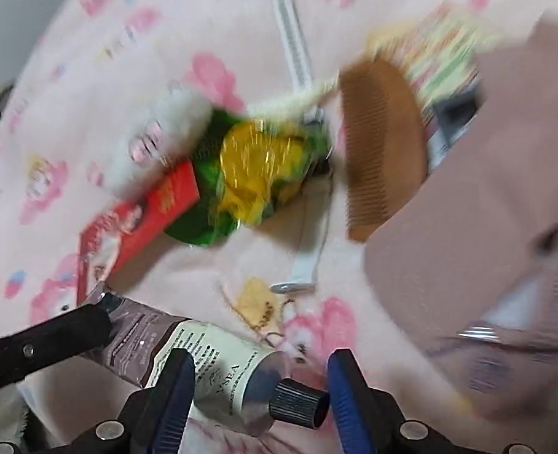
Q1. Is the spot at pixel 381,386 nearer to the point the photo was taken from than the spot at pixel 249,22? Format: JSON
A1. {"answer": true}

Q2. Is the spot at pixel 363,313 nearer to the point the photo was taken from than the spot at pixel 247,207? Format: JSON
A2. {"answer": true}

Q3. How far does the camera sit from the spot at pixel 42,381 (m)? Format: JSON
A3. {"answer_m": 0.258}

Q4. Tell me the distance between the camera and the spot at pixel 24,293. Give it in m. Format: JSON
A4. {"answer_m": 0.292}

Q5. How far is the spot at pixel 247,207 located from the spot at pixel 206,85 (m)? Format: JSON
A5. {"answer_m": 0.129}

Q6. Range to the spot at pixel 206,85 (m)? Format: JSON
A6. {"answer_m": 0.287}

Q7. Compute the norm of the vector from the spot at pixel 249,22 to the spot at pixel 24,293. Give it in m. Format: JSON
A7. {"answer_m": 0.311}

